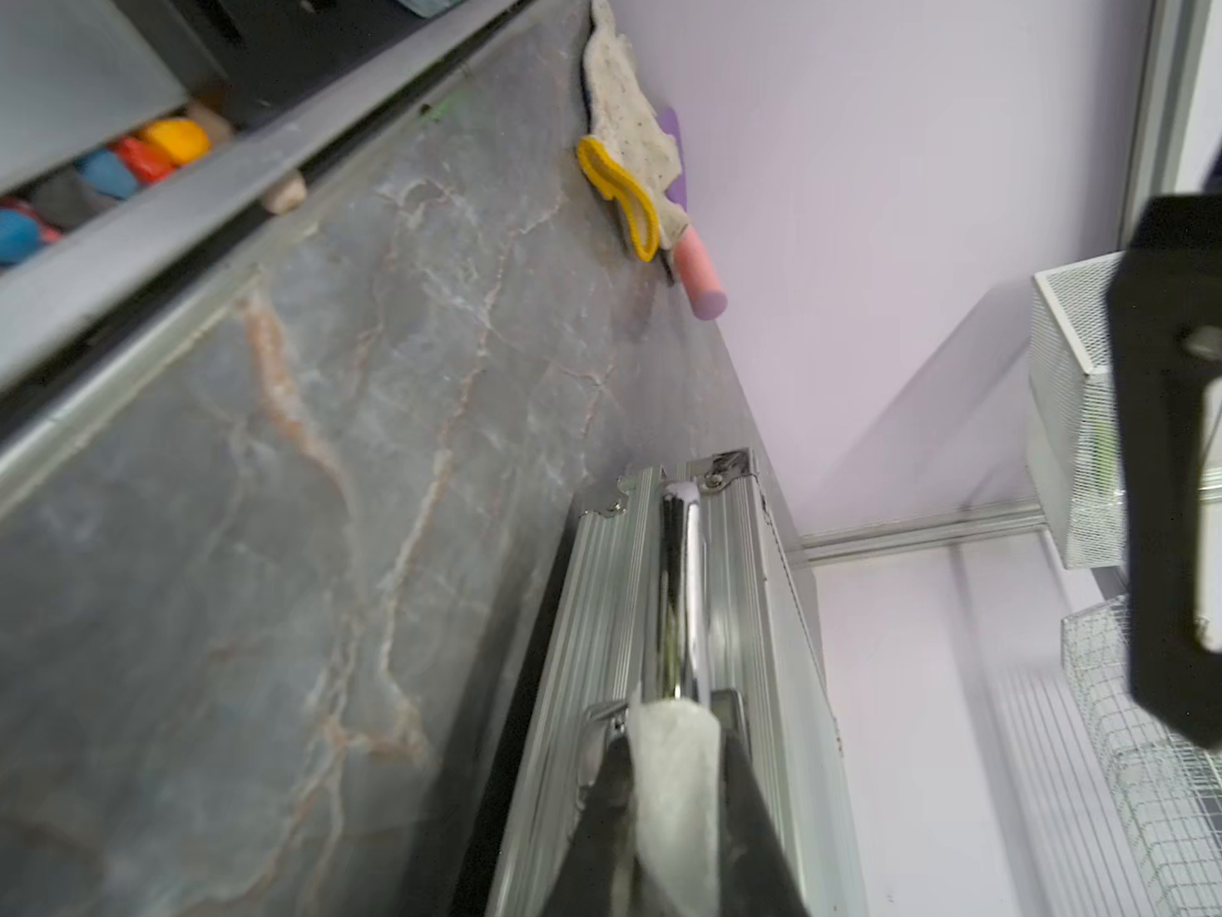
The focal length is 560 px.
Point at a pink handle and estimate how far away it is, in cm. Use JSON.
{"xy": [707, 296], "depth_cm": 38.1}
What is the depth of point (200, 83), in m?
0.113
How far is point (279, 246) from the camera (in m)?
0.124
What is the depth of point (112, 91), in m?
0.101
